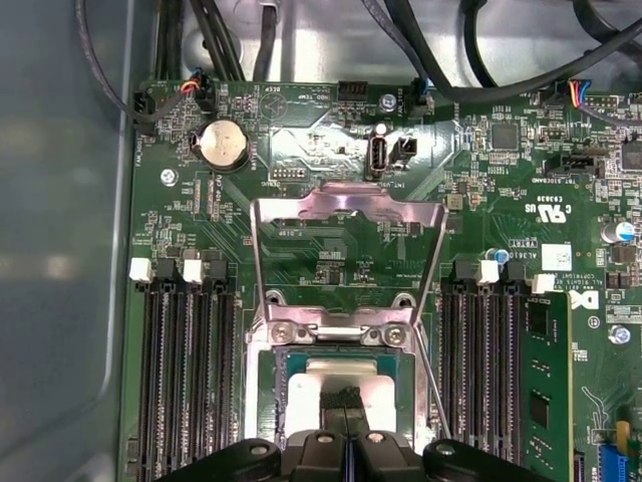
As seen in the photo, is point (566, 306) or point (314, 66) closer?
point (566, 306)

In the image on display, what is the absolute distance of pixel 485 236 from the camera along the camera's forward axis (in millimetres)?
172

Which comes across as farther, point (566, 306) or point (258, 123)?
point (258, 123)

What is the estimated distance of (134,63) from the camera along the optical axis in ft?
0.572

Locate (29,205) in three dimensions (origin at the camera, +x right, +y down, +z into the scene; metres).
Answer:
(-0.085, -0.012, 0.115)

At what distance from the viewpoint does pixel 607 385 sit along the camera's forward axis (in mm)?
168

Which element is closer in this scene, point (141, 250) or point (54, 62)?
point (54, 62)

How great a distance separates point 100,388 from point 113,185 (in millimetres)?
81

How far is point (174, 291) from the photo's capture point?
16.4cm

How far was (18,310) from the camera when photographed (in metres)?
0.112

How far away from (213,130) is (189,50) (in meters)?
0.056

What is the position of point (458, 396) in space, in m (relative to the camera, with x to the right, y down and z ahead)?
(0.058, 0.063, 0.164)

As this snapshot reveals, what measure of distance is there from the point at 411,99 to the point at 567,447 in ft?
0.478

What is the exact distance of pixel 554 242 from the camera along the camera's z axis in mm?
172

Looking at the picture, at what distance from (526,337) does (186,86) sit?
16.8cm

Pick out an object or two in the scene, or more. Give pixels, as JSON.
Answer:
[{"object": "cpu cover", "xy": [346, 208]}]

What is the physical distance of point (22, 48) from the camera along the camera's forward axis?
11.1cm

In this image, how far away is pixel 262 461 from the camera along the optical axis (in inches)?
3.71
